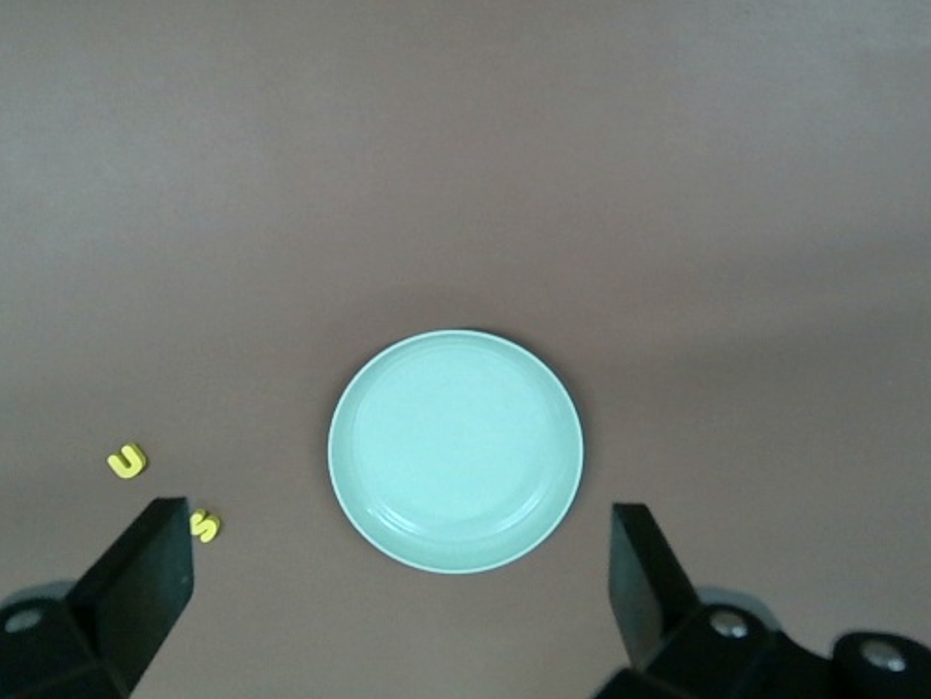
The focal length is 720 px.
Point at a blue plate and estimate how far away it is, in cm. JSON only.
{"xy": [456, 450], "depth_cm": 57.3}
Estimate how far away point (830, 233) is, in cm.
55.2
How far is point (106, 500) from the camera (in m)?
0.58
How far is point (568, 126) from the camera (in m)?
0.54
